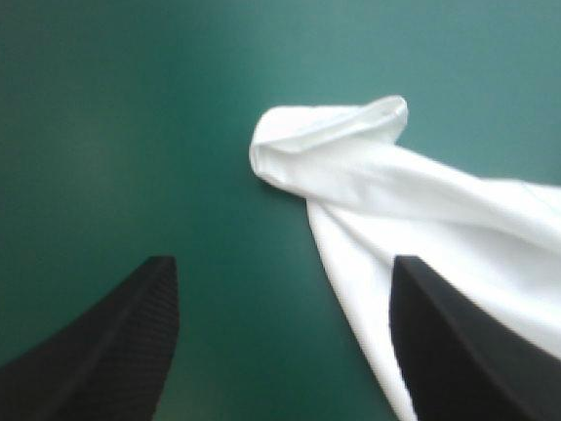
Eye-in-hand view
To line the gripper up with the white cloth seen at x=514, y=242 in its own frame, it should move 12.4 centimetres right and 6.0 centimetres down.
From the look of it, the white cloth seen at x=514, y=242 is 26.0 centimetres from the camera.
